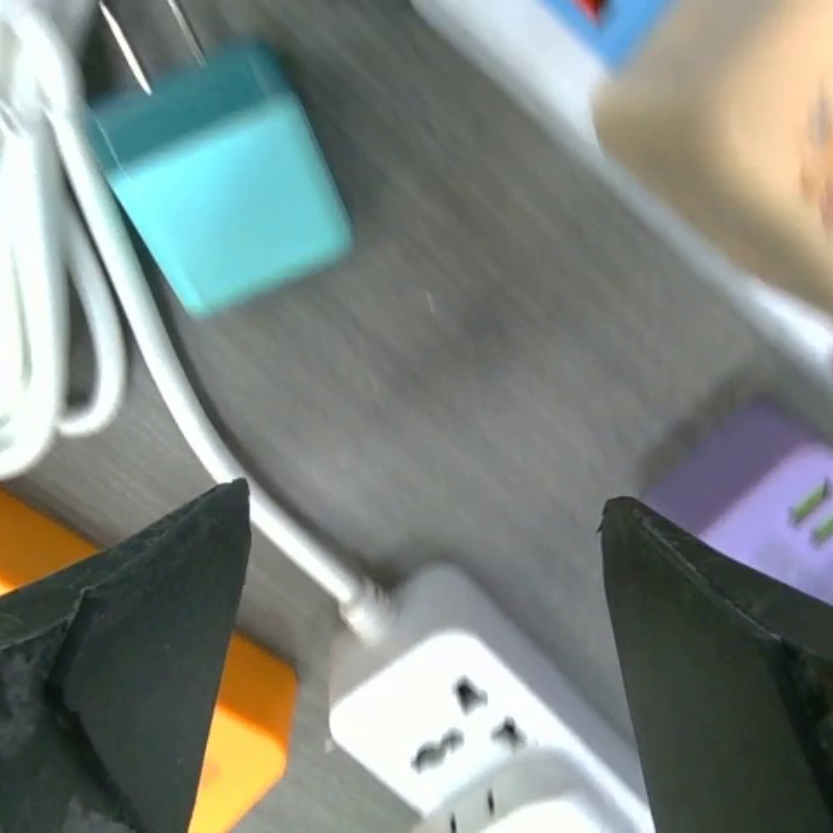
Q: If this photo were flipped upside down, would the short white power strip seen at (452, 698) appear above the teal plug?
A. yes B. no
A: A
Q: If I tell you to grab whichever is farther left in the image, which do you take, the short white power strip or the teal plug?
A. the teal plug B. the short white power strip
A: A
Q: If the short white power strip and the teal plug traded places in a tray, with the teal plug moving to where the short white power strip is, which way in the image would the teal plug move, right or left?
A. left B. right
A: B
